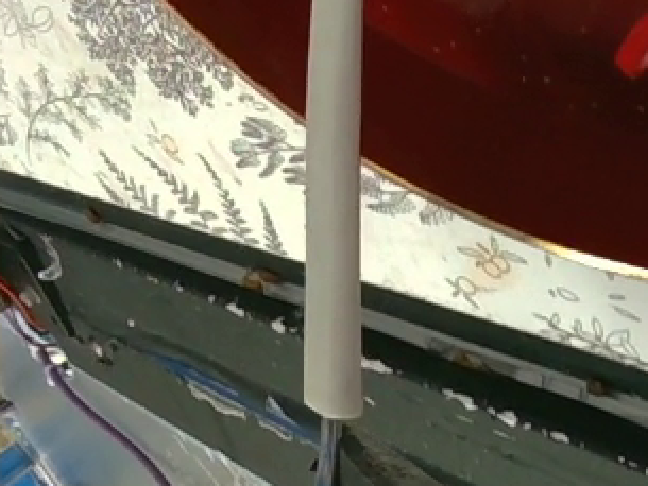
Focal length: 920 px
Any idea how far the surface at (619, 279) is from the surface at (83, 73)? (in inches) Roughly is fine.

8 inches.

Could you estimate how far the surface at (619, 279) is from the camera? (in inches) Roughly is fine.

8 inches.

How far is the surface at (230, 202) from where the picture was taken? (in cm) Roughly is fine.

31 centimetres.

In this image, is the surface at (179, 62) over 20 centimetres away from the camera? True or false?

True.

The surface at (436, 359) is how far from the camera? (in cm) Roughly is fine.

29 centimetres.

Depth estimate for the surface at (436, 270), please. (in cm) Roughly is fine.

25 centimetres.

